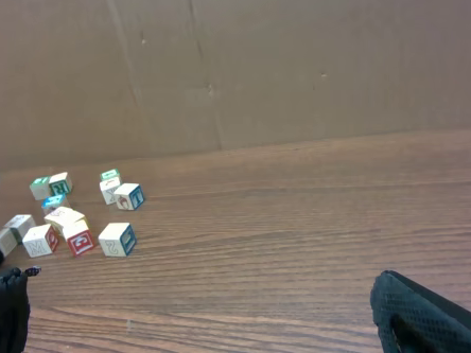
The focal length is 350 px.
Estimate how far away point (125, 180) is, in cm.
62.0
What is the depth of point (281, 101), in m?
0.591
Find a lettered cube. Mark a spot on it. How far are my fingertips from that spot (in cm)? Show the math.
Where the fingertips would meet: at (207, 287), depth ≈ 9.5 cm
Lettered cube: at (129, 197), depth ≈ 50.8 cm
Forward = object depth − fingertip depth = 50.8 − 9.5 = 41.3 cm
Right of the fingertips ≈ -11.5 cm
Down from the fingertips ≈ 2.0 cm
Distance = √(forward² + right² + down²) = √(41.3² + (-11.5)² + 2.0²) = 42.9 cm
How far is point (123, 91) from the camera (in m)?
0.657
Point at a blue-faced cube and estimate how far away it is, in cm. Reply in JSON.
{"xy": [56, 200], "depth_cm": 53.2}
